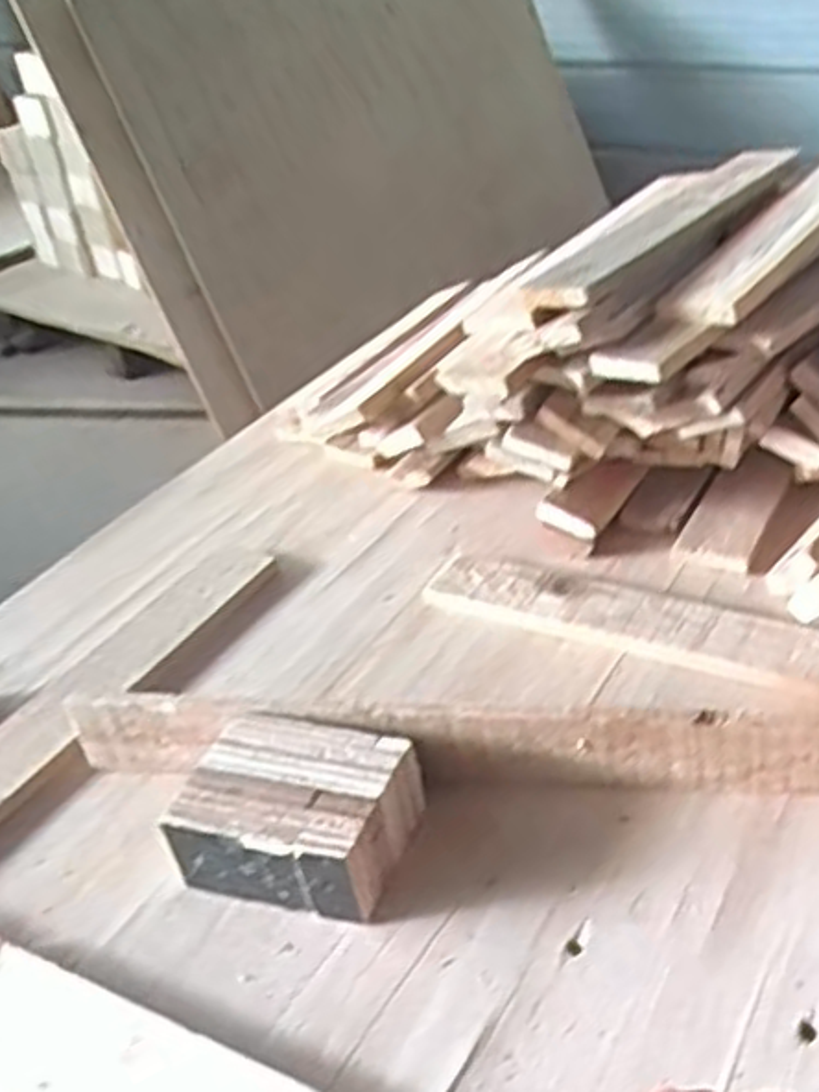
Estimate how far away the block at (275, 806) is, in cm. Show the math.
Endpoints: (181, 787), (412, 837)
Physical size ≈ 14.1 cm
Size in the image = √((412 − 181)² + (837 − 787)²) = 236 px
Focal length ≈ 1070 px
Depth = focal length × physical size / size in the image = 1070 × 14.1 / 236 = 63.9 cm
